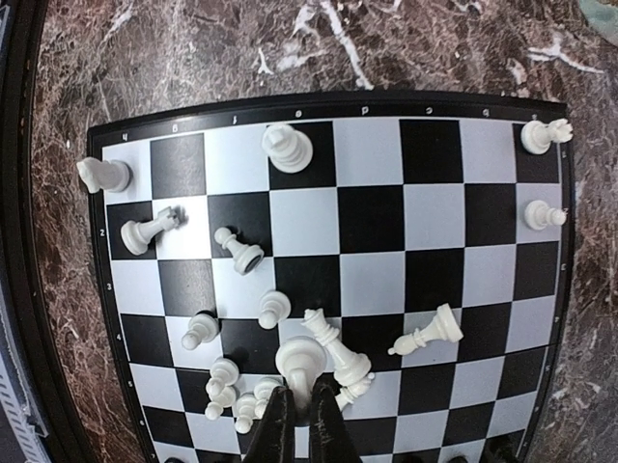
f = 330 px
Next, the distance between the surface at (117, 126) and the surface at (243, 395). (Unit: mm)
165 mm
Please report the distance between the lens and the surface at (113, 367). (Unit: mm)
193 mm
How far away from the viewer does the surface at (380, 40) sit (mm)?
158 mm
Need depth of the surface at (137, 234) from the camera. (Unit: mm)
148 mm
